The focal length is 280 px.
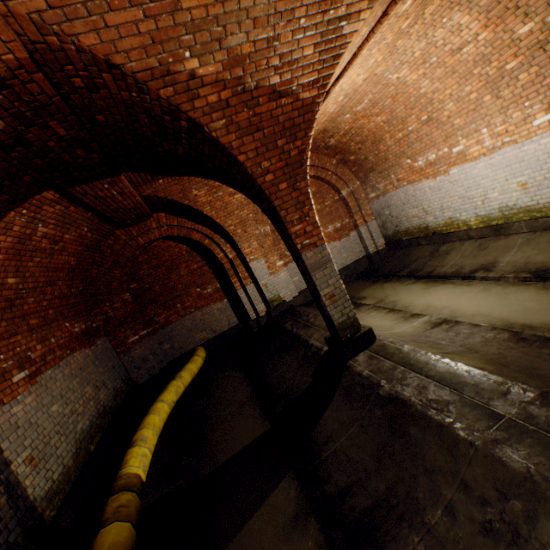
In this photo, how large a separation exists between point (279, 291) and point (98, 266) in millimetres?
5349

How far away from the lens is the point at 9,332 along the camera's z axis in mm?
4281

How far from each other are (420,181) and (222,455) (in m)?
8.07

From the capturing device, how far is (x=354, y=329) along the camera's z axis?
456 cm

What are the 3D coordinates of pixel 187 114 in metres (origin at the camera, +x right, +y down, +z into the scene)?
(-0.97, -1.78, 3.06)

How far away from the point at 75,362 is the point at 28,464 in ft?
7.88

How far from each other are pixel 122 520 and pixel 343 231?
9.41 m

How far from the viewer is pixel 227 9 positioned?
8.15 feet

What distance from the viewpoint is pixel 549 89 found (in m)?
4.62

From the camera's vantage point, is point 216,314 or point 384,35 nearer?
point 384,35

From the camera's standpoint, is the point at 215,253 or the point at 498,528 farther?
the point at 215,253

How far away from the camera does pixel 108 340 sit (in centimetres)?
779

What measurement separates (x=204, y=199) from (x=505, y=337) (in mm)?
6830

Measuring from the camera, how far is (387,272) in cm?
875

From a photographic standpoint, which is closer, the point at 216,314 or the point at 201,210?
the point at 201,210

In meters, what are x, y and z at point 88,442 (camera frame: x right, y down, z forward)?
(-3.34, 3.00, 4.94)

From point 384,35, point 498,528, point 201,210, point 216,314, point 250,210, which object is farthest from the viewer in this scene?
point 216,314

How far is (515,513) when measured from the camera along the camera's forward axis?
1.87 m

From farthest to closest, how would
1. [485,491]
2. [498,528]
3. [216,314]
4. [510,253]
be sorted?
[216,314]
[510,253]
[485,491]
[498,528]

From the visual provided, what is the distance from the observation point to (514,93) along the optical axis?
500 centimetres

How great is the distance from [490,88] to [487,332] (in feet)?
15.2

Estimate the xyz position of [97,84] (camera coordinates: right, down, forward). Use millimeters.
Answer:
(-1700, -1824, 2635)

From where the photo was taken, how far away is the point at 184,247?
9.01 meters
